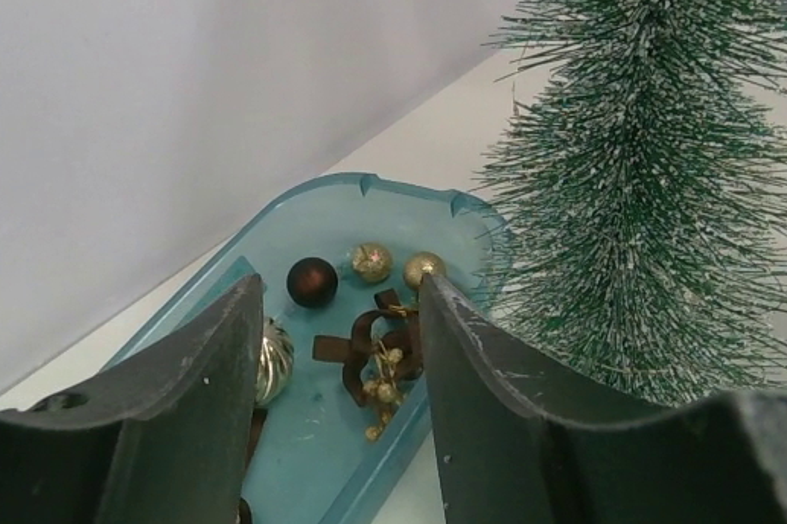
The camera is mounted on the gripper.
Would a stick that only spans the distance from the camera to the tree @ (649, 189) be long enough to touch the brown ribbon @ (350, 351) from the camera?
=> No.
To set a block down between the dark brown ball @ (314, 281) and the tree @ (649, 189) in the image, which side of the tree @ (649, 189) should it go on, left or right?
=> Left.
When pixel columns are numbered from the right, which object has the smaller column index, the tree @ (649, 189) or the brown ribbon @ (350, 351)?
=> The tree.
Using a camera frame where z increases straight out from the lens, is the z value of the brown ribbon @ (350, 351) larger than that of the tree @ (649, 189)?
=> Yes.
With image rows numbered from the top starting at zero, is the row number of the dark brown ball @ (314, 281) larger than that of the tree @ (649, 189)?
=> Yes.
